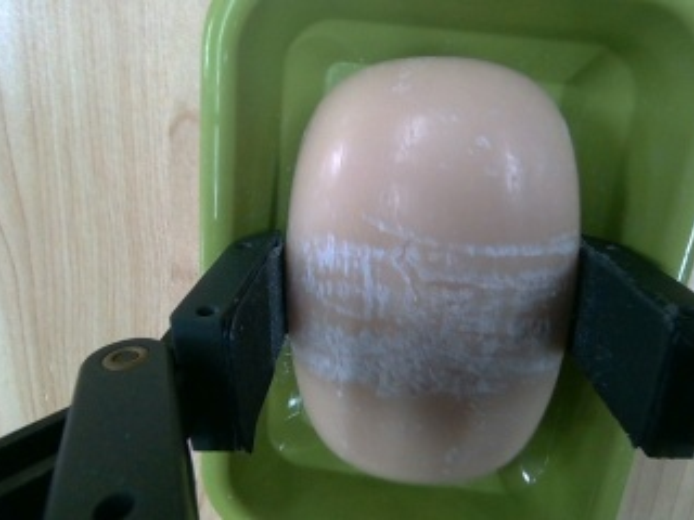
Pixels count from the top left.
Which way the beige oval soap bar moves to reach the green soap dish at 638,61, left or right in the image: right.
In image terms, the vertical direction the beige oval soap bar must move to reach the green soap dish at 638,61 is up.
